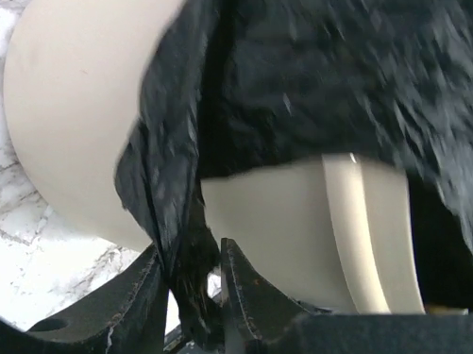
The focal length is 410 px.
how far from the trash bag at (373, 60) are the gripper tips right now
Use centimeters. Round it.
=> approx. 9 centimetres
